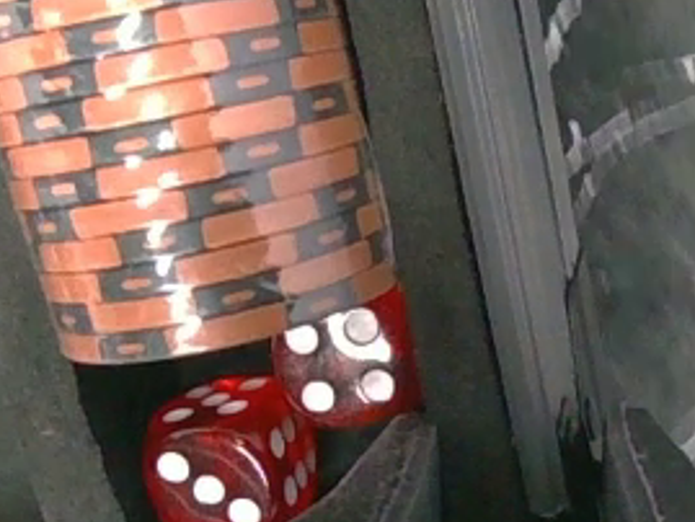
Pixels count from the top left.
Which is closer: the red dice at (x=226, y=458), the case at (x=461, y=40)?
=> the case
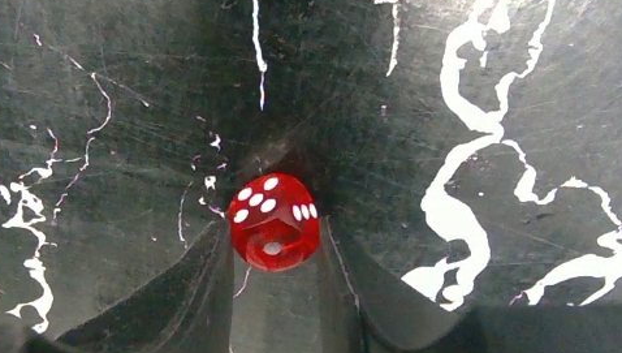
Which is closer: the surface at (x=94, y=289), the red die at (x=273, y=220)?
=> the red die at (x=273, y=220)
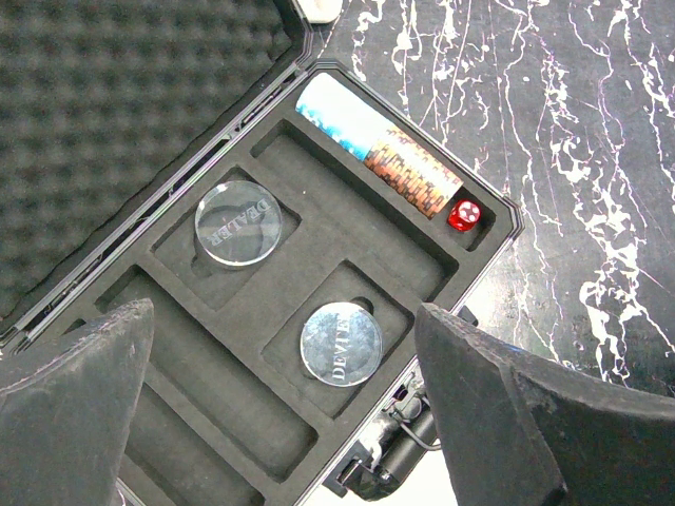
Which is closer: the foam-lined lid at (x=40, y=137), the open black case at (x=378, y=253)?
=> the foam-lined lid
